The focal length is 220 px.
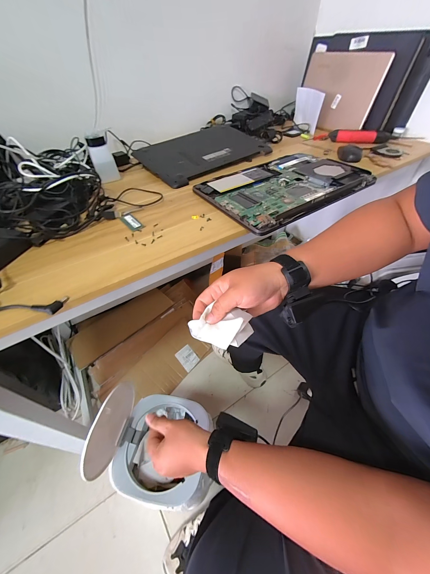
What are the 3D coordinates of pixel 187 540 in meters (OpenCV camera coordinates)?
(-0.072, 0.666, 0.585)

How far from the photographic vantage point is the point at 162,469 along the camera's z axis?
0.344 m

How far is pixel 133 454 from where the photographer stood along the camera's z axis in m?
0.556

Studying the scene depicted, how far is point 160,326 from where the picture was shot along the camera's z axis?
1.023 m

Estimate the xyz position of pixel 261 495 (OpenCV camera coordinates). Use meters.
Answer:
(0.058, 0.259, 0.276)

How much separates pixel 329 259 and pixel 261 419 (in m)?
0.757

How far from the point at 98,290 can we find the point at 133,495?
47.9cm

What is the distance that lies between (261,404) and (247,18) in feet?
4.086

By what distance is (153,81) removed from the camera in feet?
2.589

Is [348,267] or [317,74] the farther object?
[317,74]

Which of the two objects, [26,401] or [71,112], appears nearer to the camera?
[26,401]

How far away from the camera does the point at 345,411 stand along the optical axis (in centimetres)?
36.0

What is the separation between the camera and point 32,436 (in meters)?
0.501

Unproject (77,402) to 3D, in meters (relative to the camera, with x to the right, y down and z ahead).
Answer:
(-0.524, 0.441, 0.849)

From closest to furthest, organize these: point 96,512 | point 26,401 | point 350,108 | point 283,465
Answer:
point 283,465
point 26,401
point 96,512
point 350,108

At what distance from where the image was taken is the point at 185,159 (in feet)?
2.071

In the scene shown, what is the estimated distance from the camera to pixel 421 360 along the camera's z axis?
9.56 inches

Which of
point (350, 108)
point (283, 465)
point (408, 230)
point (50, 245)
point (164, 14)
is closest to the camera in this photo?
point (283, 465)

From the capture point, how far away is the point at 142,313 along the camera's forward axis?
1013 millimetres

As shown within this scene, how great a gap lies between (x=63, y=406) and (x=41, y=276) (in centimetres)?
73.2

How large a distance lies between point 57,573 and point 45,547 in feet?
0.227

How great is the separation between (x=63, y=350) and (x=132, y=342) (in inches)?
10.08
